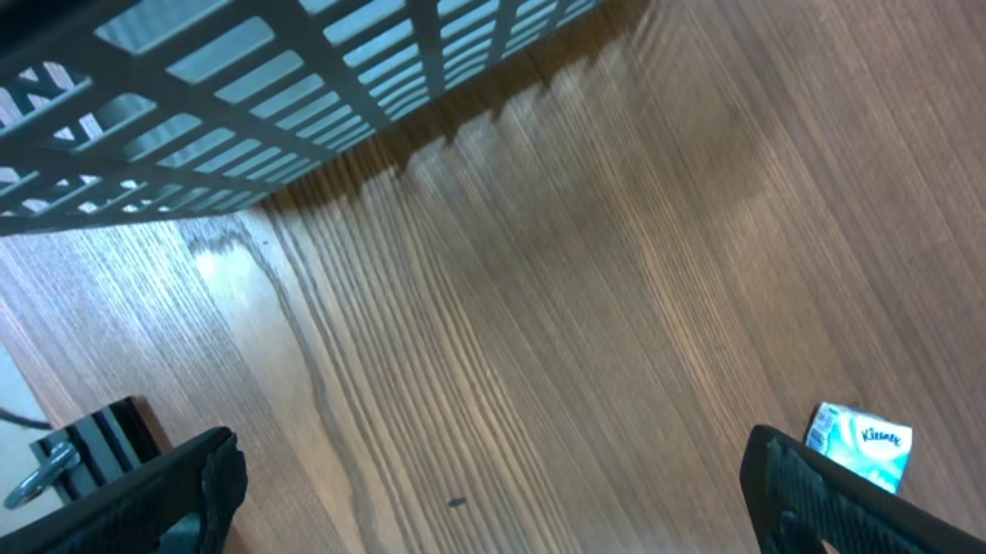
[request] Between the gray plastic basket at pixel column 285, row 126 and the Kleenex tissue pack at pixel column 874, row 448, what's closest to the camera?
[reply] gray plastic basket
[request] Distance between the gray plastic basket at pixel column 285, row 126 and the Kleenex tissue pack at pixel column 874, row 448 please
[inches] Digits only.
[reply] 15.4
